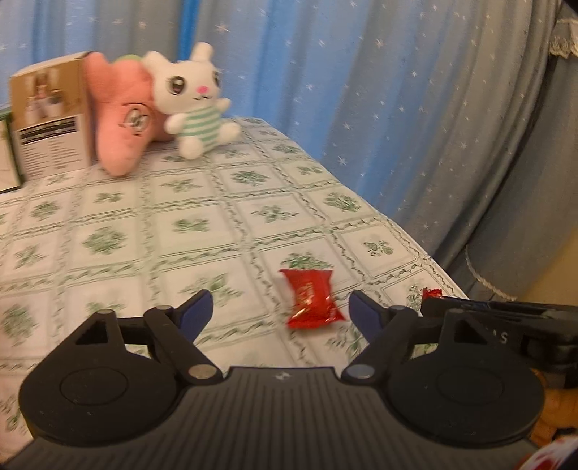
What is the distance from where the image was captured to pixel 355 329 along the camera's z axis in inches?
8.75

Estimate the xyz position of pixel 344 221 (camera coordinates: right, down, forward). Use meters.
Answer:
(0.079, -0.009, 0.338)

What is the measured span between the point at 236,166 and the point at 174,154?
0.109 meters

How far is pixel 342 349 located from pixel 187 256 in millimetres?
167

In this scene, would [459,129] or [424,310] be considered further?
[459,129]

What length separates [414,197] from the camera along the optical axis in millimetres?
982

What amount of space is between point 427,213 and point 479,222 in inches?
11.59

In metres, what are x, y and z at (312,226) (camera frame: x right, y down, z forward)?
(0.036, -0.002, 0.319)

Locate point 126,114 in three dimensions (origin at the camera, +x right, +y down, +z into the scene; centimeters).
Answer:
(-23.6, -17.3, 33.5)

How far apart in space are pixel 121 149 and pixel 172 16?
0.334 meters

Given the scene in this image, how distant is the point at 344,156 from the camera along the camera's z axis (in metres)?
0.782

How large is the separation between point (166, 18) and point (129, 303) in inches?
21.14

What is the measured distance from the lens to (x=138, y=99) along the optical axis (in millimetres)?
338

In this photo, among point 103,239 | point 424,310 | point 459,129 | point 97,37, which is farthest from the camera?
point 459,129

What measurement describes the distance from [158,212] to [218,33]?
0.429 meters

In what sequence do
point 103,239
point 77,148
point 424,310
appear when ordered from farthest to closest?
1. point 77,148
2. point 103,239
3. point 424,310

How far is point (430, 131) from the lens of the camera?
0.809m

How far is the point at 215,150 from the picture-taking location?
0.436 metres

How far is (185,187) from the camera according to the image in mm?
338

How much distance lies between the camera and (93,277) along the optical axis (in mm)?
206

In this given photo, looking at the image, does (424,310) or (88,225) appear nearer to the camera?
(424,310)

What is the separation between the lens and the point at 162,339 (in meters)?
0.073

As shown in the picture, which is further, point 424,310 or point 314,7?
point 314,7
